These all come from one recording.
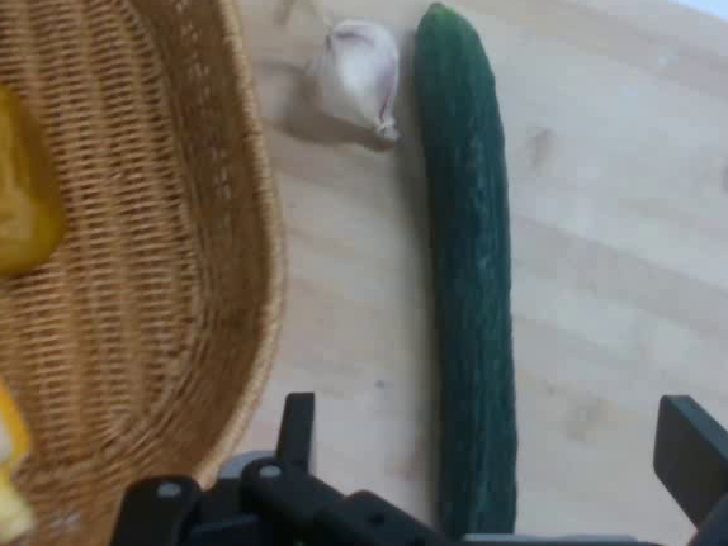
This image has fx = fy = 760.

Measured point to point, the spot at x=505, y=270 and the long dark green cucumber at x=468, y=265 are 1.8 cm apart.
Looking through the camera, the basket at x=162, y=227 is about 37.6 cm away.
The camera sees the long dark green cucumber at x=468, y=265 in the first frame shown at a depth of 34.9 cm.
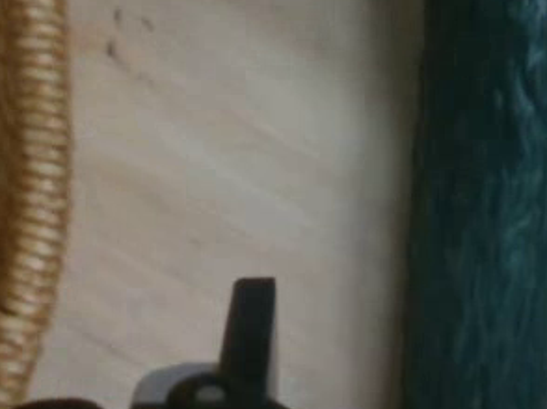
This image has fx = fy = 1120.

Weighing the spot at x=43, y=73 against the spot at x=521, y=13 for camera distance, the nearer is the spot at x=43, y=73.
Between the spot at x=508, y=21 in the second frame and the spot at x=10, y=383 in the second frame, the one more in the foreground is the spot at x=10, y=383 in the second frame.
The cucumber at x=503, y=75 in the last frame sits 23.6 cm from the camera.
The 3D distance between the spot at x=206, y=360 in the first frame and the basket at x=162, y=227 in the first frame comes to 6.9 cm.
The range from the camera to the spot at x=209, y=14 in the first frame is 34.0 cm.
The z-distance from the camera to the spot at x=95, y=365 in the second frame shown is 27.8 cm.
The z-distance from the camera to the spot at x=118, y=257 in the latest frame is 27.7 cm.
